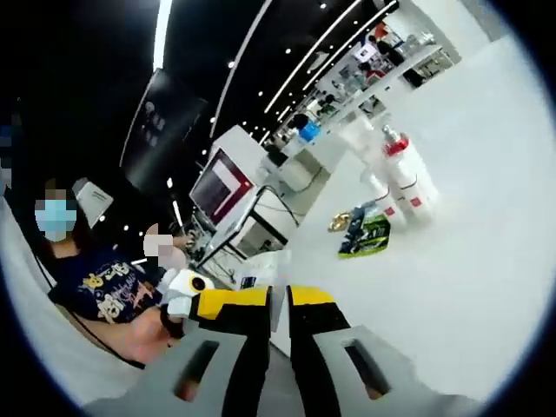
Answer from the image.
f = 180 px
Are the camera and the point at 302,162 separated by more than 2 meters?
yes
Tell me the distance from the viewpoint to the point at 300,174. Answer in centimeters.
around 383.1 centimeters
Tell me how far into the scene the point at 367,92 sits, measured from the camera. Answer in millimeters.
around 2184 millimeters
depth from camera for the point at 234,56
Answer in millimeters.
around 2252 millimeters
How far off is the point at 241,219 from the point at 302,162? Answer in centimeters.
around 351.6 centimeters
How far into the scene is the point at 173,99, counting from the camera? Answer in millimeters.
around 535 millimeters
